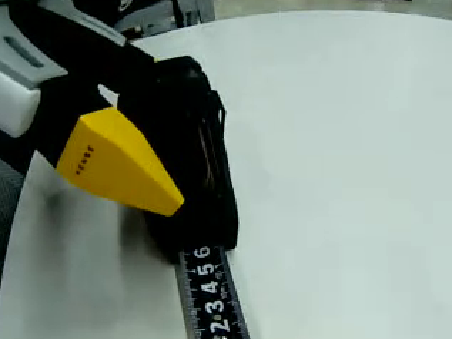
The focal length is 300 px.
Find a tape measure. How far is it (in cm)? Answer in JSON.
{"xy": [210, 304], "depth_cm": 12.6}
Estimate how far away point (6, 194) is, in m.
0.21
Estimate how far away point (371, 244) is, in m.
0.15
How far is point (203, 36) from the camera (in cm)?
37.9
